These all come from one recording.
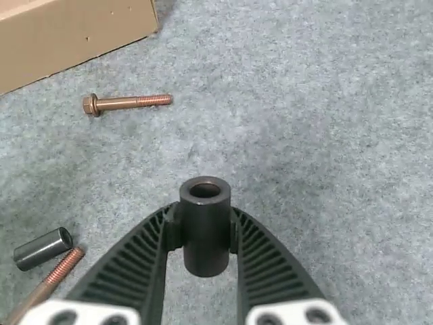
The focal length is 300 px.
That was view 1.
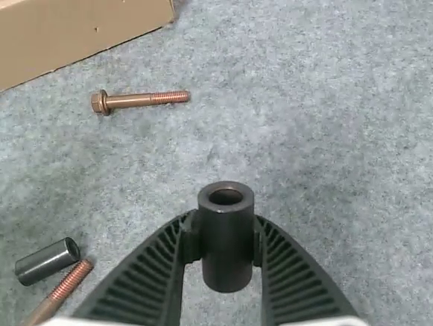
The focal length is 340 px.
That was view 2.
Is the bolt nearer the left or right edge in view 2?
Left.
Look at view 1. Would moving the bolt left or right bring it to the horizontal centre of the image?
Right.
